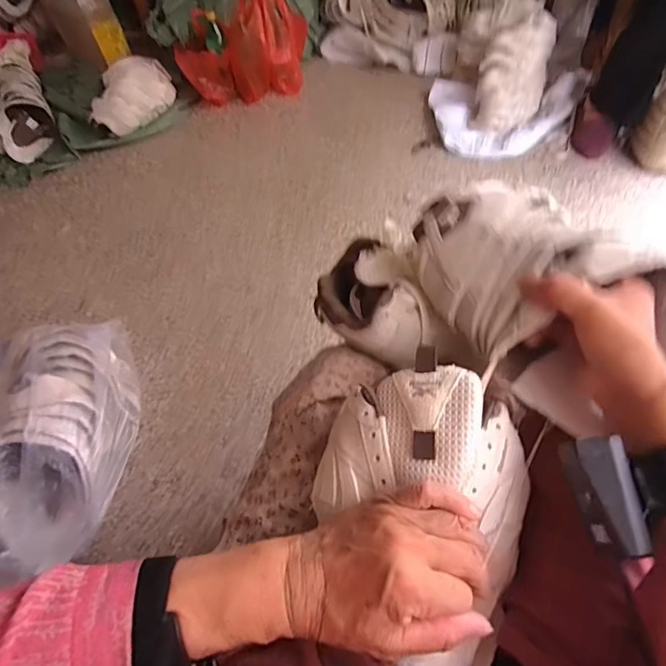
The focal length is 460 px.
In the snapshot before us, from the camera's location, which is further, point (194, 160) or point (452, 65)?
point (452, 65)

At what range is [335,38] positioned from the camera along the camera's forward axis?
5.384 ft

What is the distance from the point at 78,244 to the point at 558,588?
49.50 inches

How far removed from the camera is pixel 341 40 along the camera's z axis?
1.625 m

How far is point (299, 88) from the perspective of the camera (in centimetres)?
153.2

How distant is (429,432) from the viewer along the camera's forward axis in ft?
1.012

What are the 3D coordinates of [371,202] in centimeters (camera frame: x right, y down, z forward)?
(10.3, -34.4, 121.6)

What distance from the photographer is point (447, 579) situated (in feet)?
0.874

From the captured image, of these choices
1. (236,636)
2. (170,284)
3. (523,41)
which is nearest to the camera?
(236,636)

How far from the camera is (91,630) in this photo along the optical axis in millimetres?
247

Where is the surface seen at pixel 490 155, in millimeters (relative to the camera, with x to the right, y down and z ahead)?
(449, -506, 1299)

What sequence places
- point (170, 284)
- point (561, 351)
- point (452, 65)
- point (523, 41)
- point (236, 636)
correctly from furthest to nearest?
point (452, 65)
point (523, 41)
point (170, 284)
point (561, 351)
point (236, 636)

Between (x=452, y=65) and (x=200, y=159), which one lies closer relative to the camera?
(x=200, y=159)

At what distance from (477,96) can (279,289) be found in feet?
2.838

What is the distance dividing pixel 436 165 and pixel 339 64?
24.96 inches

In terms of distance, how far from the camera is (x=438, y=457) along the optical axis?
0.989 ft

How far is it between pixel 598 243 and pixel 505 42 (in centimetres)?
122.8

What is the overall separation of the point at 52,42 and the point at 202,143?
865 millimetres

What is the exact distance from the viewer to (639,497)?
27.0 cm

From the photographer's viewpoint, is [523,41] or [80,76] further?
[80,76]

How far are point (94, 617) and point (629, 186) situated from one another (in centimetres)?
140.9

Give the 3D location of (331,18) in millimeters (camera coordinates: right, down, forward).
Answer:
(-5, -1160, 1701)

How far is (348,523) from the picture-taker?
29.6cm
